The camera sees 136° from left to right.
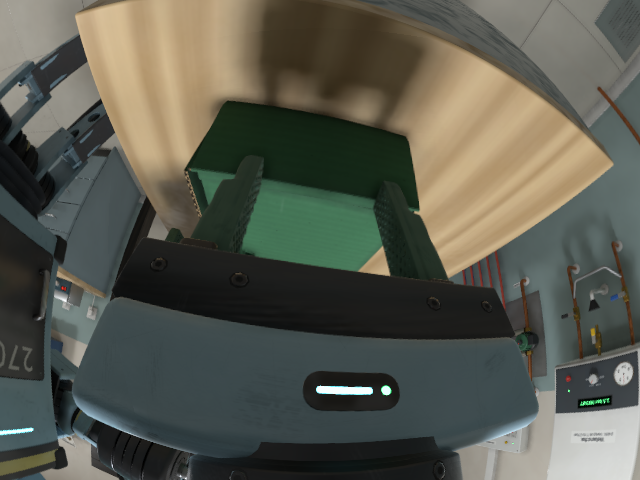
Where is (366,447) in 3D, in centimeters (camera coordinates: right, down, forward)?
(0.7, 3.2, 3.3)

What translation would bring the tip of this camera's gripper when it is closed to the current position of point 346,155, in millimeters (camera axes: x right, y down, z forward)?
(16, -22, 18)

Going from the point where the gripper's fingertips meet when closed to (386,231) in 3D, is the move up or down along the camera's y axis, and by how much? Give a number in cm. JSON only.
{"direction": "down", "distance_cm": 2.8}

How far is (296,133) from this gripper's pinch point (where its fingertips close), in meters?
0.04

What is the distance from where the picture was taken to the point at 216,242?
0.08 metres

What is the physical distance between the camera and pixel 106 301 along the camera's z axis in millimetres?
1419

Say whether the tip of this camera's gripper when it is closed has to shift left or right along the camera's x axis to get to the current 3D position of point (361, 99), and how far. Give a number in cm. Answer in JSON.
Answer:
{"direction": "right", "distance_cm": 2.8}

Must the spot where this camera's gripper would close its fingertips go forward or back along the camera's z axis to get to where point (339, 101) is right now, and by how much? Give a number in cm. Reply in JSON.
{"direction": "forward", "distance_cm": 2.2}

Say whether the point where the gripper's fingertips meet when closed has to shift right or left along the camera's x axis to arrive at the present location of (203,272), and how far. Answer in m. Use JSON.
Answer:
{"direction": "left", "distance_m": 0.028}

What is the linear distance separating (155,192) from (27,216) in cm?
30.3

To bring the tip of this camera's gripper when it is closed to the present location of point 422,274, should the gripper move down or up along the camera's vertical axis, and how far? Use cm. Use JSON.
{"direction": "down", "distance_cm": 4.5}

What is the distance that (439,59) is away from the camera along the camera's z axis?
130 millimetres

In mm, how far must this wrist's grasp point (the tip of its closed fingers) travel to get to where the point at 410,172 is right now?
67

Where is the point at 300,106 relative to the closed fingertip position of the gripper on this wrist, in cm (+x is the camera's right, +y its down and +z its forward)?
(-1.5, -6.4, 2.8)

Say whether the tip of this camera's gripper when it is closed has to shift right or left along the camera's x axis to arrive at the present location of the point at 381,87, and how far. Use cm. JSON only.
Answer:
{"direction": "right", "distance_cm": 4.0}

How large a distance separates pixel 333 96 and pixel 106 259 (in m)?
1.94

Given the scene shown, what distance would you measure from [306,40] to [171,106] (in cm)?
12.0

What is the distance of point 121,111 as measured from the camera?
0.17 meters

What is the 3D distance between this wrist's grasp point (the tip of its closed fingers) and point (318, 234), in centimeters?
6.1

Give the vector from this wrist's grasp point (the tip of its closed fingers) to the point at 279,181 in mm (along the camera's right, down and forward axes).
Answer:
(-24, -1, -1)
